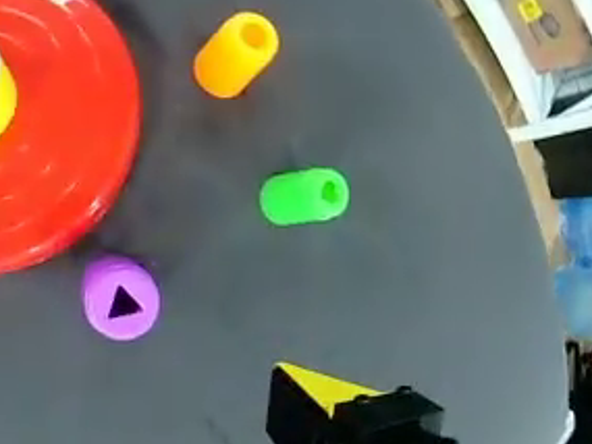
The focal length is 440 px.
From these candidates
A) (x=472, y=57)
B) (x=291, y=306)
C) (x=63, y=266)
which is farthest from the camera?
(x=472, y=57)

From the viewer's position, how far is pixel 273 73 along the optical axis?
255 millimetres

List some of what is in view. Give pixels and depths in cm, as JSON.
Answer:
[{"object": "green cylinder", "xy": [302, 198], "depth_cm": 21.6}, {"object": "purple cylinder", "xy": [121, 297], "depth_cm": 16.7}]

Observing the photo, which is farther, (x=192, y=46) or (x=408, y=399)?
(x=192, y=46)

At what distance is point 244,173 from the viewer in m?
0.244

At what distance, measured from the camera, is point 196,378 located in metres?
0.229

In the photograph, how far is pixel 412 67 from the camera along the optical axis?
30.7 centimetres

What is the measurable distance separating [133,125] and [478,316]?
293 mm

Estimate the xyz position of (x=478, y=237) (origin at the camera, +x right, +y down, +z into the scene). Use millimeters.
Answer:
(150, 12, 332)

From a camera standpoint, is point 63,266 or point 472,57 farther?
point 472,57

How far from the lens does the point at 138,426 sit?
213 millimetres

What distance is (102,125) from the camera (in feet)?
0.622

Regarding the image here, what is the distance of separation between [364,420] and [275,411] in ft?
0.123

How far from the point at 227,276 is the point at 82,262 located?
7.9 cm

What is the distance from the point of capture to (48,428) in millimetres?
191

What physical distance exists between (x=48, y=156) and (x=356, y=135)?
18.5 centimetres

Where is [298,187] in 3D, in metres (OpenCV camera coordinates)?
(0.001, -0.017, 0.218)

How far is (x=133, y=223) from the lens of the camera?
8.47 inches
